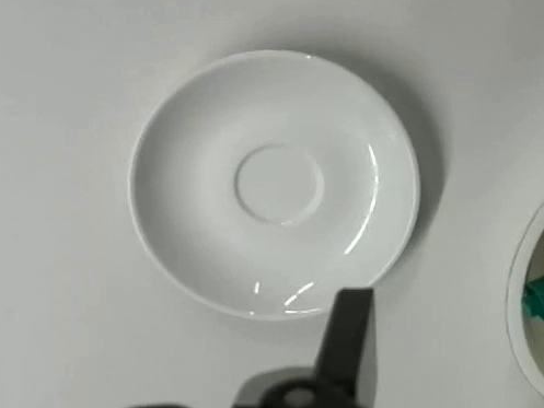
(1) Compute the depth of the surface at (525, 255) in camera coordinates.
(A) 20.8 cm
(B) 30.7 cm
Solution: (B)
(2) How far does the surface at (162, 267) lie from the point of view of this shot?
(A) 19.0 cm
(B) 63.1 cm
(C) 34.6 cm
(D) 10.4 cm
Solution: (C)
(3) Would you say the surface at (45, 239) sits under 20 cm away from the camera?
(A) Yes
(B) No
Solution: (B)
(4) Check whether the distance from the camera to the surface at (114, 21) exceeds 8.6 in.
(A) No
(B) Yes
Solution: (B)
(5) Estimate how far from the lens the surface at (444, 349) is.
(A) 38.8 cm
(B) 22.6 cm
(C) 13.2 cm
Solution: (A)
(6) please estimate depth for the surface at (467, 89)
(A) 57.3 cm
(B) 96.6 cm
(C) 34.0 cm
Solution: (C)
